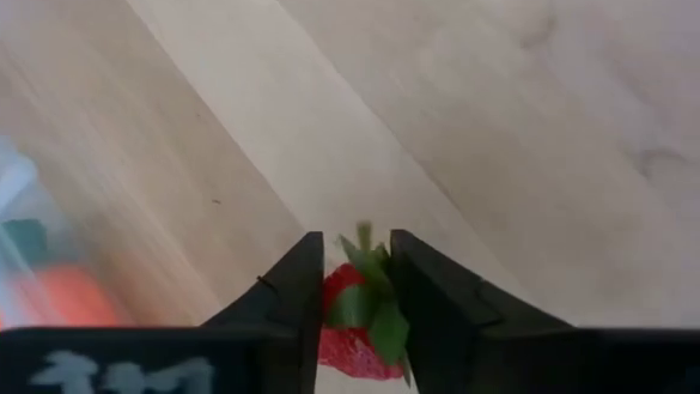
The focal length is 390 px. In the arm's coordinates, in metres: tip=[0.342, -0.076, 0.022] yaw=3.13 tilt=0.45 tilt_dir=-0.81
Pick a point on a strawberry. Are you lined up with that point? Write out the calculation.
Strawberry: at (355, 315)
Spot straight below the gripper: (377, 227)
Error right in the image ≈ 0.002 m
Error up in the image ≈ -0.016 m
Image right, in the arm's axes = (cos(yaw), sin(yaw)) = (cos(3.13), sin(3.13)) = (-1.000, 0.012)
Image up, in the arm's axes = (-sin(yaw), cos(yaw)) = (-0.012, -1.000)
Move = error right × image right + error up × image up = 0.002 × (-1.000, 0.012) + (-0.016) × (-0.012, -1.000) = (-0.002, 0.016) m
New position = tip + move = (0.342, -0.076) + (-0.002, 0.016) = (0.340, -0.060) m
Length of the move = √((-0.002)² + 0.016²) = 0.016 m
Lined up (within 0.02 m)? 0.016 < 0.02, so yes
